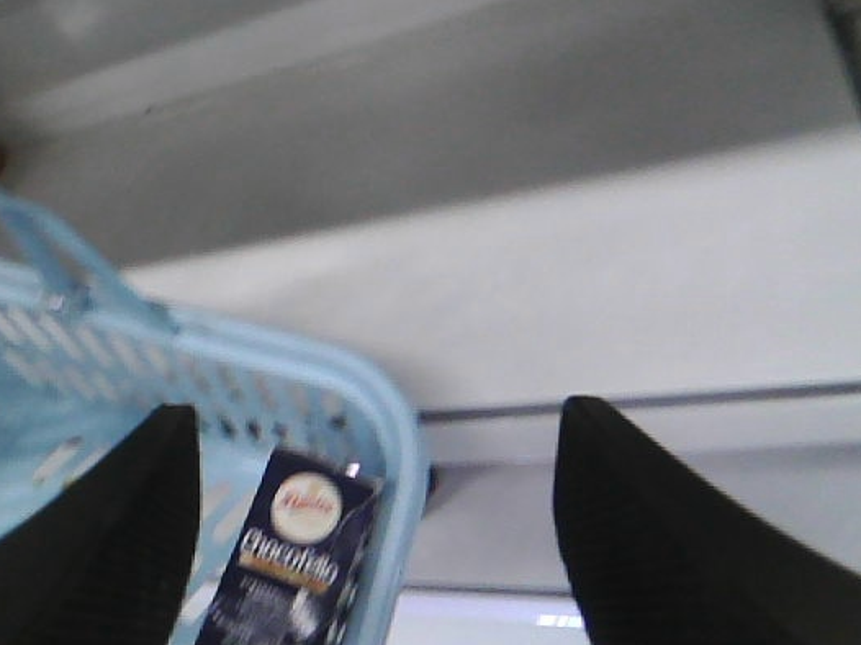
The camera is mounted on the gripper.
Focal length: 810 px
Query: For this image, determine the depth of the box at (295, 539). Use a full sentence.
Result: The box at (295, 539) lies at roughly 27.2 centimetres from the camera.
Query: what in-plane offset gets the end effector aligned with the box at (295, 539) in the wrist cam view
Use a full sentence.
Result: The planar move that aligns the end effector with the box at (295, 539) is 2.4 centimetres to the left and 11.4 centimetres down.
